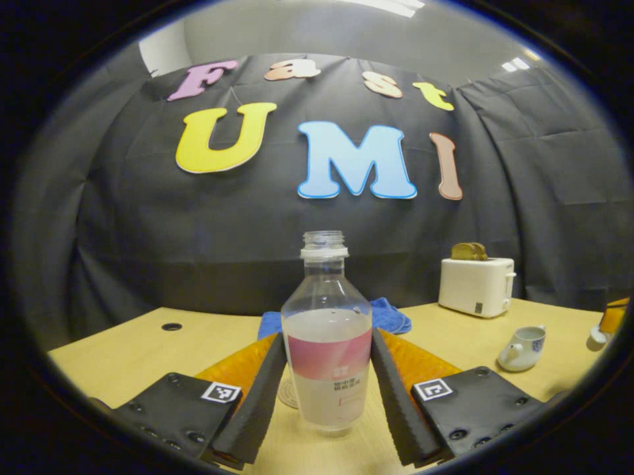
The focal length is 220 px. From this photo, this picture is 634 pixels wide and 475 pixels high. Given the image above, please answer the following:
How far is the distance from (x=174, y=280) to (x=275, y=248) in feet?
1.16

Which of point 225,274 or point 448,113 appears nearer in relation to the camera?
point 225,274

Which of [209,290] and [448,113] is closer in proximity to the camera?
[209,290]

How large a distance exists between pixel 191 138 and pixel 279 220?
0.47 metres

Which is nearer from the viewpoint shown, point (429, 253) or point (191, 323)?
point (191, 323)

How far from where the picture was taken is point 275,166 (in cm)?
58.4

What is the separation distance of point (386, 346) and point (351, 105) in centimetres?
82.6

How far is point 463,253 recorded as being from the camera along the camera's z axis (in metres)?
0.50

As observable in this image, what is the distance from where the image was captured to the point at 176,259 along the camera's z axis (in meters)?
0.54

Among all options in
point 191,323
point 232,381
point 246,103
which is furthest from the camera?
point 246,103

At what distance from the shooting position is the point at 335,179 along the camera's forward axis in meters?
0.60

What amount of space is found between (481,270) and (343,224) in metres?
0.41

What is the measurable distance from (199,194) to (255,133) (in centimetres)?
28.3

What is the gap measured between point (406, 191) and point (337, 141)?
0.28 metres

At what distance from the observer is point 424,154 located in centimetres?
64.8

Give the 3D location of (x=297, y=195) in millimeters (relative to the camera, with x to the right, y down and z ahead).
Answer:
(-56, -135, 584)

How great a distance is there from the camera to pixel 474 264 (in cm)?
43.6

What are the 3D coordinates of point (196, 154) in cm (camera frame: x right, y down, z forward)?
(-39.8, -31.0, 56.3)

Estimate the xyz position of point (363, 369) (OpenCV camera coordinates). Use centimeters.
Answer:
(3.1, 10.2, 11.5)

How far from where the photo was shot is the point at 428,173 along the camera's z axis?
2.107 feet

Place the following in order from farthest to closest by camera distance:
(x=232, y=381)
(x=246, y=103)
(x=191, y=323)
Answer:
(x=246, y=103) > (x=191, y=323) > (x=232, y=381)

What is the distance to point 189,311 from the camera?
21.40 inches

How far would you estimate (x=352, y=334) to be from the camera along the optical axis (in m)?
0.11
